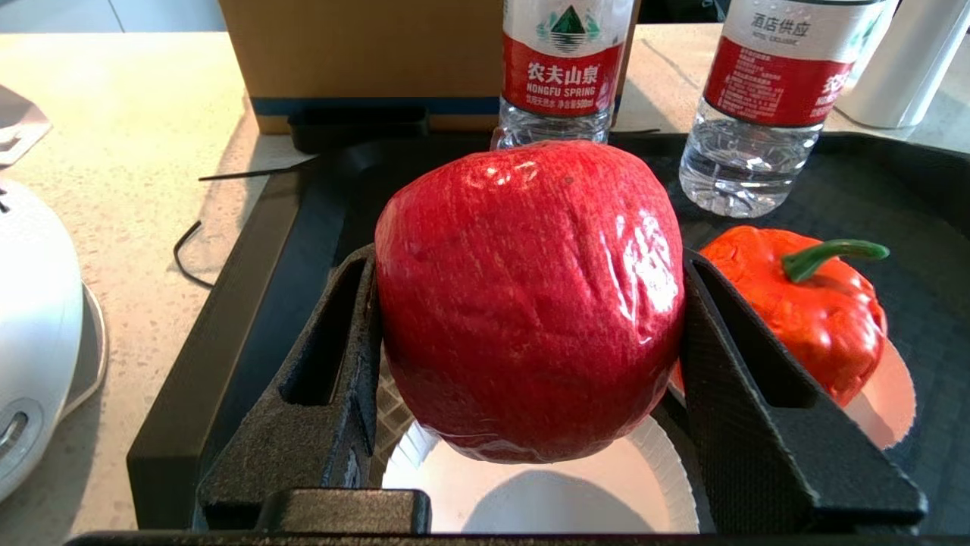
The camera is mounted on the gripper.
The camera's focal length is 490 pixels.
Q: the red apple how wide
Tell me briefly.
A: Close to 5.8 centimeters.
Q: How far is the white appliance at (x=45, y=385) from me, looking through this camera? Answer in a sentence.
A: It's 16.9 centimeters away.
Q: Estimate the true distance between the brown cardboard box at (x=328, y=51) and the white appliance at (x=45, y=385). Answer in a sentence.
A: That's roughly 26.3 centimeters.
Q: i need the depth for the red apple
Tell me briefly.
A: Looks like 8.4 centimeters.
